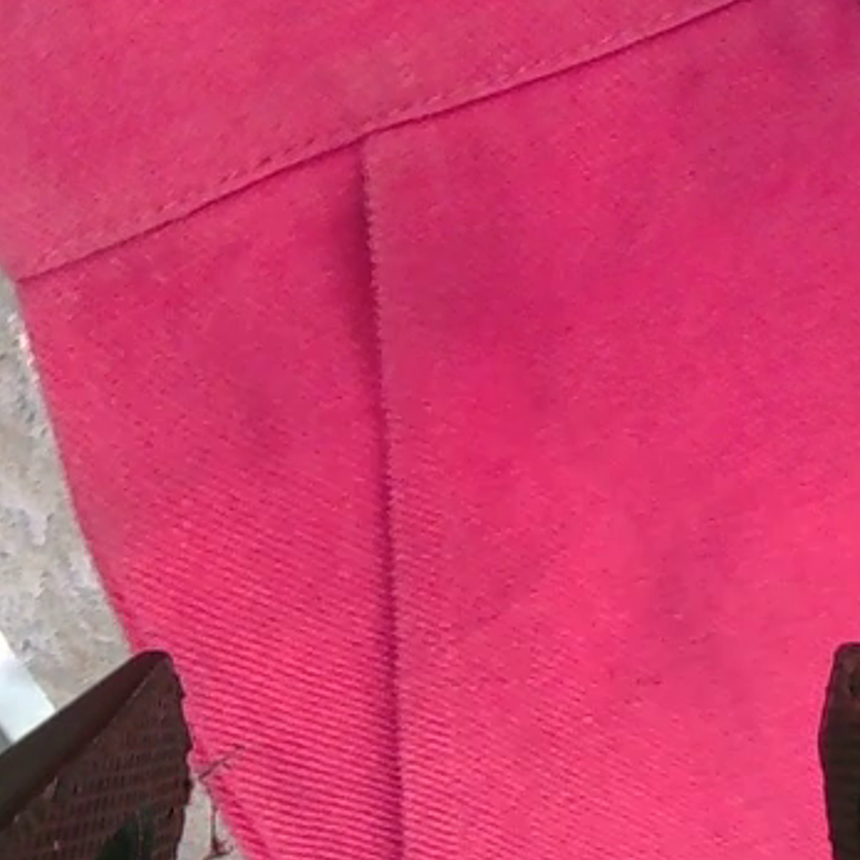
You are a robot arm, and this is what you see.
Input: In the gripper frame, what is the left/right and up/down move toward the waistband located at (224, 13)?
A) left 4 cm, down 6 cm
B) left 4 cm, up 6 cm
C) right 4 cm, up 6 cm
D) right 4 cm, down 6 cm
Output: B
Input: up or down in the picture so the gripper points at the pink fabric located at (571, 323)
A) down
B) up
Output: B
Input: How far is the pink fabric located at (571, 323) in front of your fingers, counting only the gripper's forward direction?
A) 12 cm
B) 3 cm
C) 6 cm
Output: C
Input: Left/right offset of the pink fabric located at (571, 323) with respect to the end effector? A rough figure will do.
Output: right 1 cm
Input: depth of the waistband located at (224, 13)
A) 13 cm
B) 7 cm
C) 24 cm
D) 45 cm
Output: A
